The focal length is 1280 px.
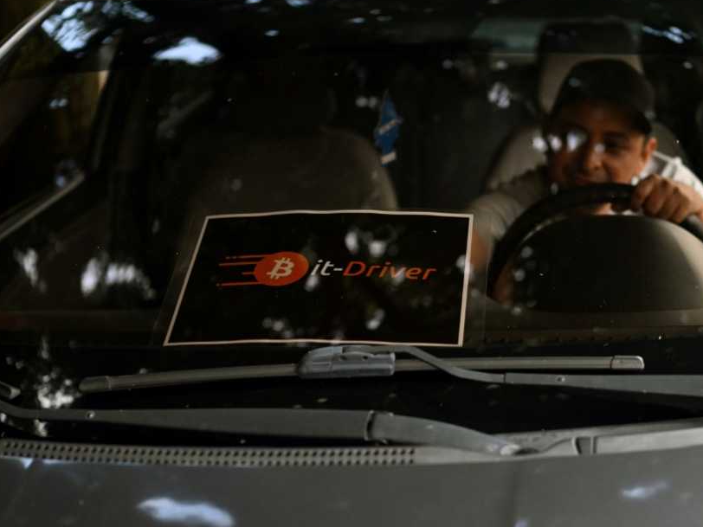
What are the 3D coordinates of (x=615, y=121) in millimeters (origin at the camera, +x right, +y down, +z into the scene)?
(544, -293, 2626)

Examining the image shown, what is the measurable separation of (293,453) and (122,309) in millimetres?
560

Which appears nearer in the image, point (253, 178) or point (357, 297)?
point (357, 297)

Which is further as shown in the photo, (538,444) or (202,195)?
(202,195)

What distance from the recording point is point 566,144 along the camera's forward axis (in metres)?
2.63

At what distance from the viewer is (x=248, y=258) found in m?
2.24

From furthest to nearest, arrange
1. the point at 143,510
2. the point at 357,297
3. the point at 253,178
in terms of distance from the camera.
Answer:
the point at 253,178 > the point at 357,297 > the point at 143,510

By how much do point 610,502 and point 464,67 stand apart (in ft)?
4.13

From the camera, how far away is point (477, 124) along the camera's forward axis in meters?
2.74

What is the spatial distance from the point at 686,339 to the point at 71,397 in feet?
3.23

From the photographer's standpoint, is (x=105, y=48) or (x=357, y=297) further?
(x=105, y=48)

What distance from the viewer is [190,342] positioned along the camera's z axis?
211 centimetres

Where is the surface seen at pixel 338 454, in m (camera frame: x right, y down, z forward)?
(-0.02, 0.27, 1.84)

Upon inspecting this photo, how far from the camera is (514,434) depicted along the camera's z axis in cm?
186

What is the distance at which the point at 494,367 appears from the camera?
1.98 m

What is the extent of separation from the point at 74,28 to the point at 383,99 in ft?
2.23

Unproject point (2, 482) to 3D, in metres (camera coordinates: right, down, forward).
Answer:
(-0.50, 0.31, 1.84)

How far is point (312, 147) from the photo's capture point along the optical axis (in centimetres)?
257

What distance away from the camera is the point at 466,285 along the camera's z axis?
85.5 inches

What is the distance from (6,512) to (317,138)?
1.08 metres

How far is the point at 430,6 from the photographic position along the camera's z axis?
2.65m

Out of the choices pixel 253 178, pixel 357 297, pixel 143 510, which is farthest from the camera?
pixel 253 178

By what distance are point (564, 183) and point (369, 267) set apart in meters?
0.56
